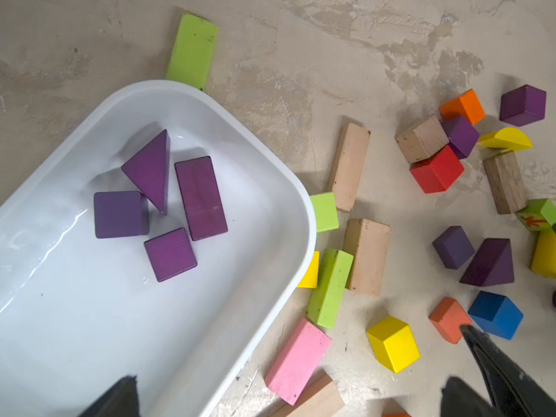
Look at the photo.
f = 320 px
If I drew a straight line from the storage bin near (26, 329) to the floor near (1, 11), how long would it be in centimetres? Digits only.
21.6
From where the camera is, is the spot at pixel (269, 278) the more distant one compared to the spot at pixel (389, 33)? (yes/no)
no
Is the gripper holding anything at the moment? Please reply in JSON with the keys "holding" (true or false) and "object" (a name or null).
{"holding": false, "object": null}
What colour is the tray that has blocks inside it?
The tray is white.
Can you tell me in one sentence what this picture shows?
A white tray with a few purple blocks inside sits on a worn, mottled surface, with blocks of many colours scattered around it and the dark tips of a gripper at the bottom edge.
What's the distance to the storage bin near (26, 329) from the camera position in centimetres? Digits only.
23.0
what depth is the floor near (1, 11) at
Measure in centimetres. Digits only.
24.0
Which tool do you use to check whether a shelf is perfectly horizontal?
A spirit level
